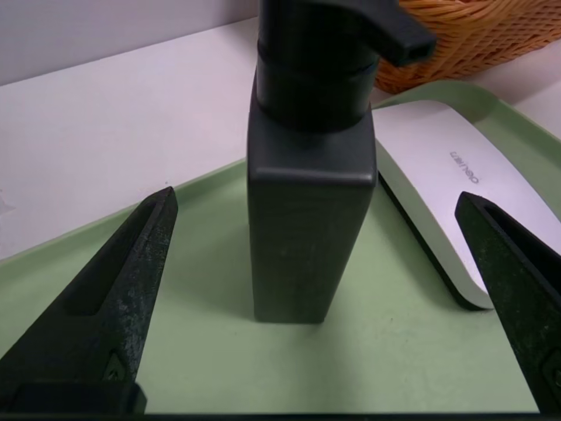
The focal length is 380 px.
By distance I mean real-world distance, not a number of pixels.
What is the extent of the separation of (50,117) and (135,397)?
25.4 cm

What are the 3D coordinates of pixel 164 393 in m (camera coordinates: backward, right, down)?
(-0.155, -0.048, 0.076)

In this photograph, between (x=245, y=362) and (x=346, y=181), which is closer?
(x=346, y=181)

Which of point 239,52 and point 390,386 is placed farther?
point 239,52

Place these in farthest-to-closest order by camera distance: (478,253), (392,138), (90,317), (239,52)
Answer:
(239,52) → (392,138) → (478,253) → (90,317)

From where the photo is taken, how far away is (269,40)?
8.8cm

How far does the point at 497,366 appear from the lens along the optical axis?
16.4 centimetres

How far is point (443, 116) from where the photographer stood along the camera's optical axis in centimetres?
22.4

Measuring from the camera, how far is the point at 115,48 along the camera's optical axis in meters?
0.300

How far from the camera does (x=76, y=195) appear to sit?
0.719 feet

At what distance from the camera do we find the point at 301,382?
15.9 centimetres

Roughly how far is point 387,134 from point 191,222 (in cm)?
12.0

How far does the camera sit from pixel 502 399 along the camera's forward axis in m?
0.156

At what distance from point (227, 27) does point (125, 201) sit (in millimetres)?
201

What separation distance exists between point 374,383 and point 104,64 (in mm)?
293

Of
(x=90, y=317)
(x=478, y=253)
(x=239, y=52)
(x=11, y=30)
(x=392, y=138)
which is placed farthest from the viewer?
(x=239, y=52)

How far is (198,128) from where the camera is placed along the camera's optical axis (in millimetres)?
256

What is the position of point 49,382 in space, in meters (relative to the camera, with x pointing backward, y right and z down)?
(-0.061, -0.038, 0.028)

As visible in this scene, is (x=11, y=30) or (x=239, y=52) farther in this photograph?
(x=239, y=52)

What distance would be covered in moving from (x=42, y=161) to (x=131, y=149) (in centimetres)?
5.3

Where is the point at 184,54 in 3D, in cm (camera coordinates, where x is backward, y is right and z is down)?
(-30.8, -7.8, -12.7)

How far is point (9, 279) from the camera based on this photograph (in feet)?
0.589

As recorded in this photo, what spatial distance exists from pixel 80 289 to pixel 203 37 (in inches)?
11.62
